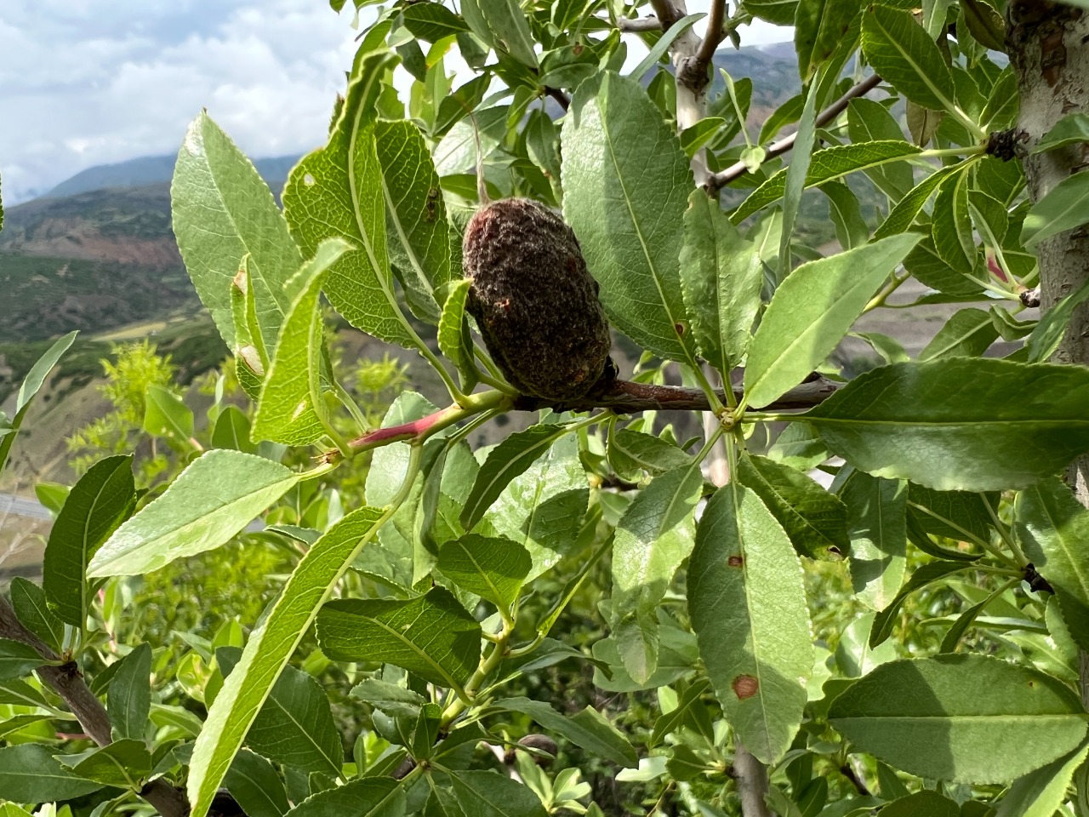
- Give me a length estimate for the dark brown fruit husk.
- About 32 millimeters, I think.
- Hey, how wide's the dark brown fruit husk?
- Somewhere near 19 millimeters.
- Ignore everything else; how wide is the reddish twig at pixel <674, 397>?
- 3 millimeters wide.
- How far is the reddish twig at pixel <674, 397> from where the picture was taken?
- Estimated at 166 millimeters.
